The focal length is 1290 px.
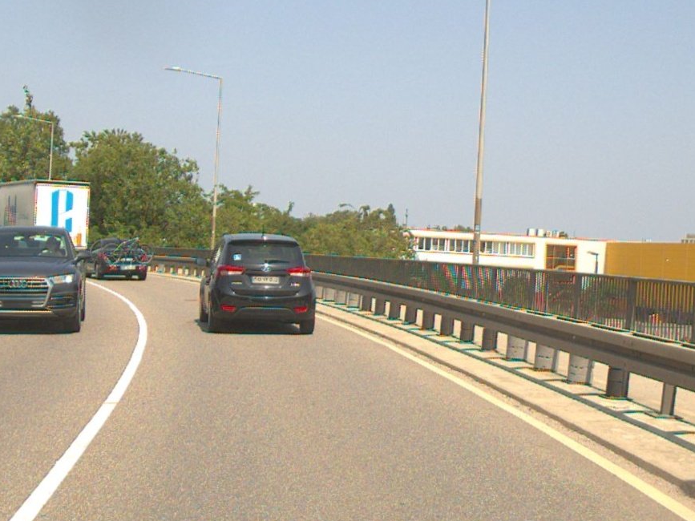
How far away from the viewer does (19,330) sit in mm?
21182

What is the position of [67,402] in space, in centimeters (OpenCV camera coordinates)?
(-265, 128, 1228)

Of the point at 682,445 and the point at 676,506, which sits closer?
the point at 676,506

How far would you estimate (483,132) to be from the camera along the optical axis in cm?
2955

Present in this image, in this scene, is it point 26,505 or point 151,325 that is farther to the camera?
point 151,325

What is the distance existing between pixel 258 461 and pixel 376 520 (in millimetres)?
1959

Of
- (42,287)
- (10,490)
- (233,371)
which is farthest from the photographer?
(42,287)

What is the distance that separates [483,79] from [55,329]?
12.4 metres

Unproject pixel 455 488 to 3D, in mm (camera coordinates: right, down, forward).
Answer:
(684, 1371, 8190)

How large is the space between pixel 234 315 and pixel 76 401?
8.20 meters

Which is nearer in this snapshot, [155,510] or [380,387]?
[155,510]

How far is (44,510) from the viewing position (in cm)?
739

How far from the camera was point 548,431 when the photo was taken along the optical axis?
10.7 m

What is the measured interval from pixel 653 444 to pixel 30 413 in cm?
541

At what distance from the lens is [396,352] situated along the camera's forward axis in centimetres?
1837

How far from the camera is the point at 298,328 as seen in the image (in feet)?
75.2

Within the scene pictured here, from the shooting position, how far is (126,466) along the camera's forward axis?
8.96 m

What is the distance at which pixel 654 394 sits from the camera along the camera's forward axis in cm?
1287

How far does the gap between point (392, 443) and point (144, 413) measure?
2.53 m

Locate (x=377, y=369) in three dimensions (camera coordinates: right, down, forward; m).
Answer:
(0.38, 1.27, 15.98)

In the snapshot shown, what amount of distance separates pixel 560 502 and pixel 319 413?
167 inches

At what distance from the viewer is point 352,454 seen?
30.8ft

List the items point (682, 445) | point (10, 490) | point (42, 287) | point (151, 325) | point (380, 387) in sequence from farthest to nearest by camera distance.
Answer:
1. point (151, 325)
2. point (42, 287)
3. point (380, 387)
4. point (682, 445)
5. point (10, 490)
